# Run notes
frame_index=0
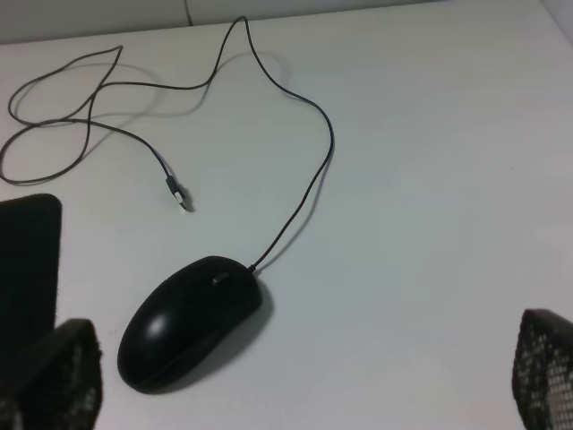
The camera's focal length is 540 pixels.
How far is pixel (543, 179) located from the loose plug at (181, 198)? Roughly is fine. 32 cm
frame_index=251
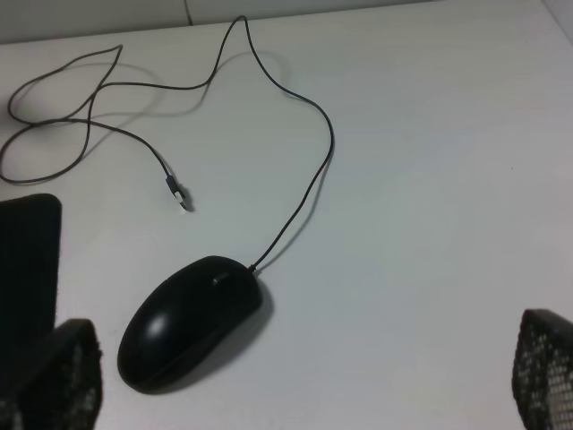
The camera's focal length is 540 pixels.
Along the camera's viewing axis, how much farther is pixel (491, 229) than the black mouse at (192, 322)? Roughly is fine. 8 cm
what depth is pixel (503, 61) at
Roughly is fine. 59 cm
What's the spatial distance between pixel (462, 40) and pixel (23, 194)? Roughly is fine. 48 cm
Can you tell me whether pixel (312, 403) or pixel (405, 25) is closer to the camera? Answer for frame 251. pixel (312, 403)
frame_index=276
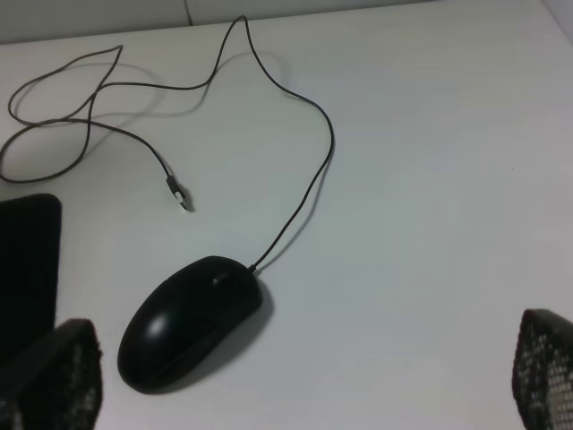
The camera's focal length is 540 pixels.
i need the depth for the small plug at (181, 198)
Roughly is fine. 47 cm
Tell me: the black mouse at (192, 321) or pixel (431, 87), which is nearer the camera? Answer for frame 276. the black mouse at (192, 321)
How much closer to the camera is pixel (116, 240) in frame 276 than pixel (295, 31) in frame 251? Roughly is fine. 18 cm
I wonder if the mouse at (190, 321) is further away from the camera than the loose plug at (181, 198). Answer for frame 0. no
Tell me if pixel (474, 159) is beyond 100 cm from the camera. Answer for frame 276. no
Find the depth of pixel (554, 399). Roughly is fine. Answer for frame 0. 11 cm
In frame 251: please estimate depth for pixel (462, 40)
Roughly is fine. 61 cm
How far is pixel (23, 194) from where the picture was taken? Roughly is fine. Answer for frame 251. 50 cm
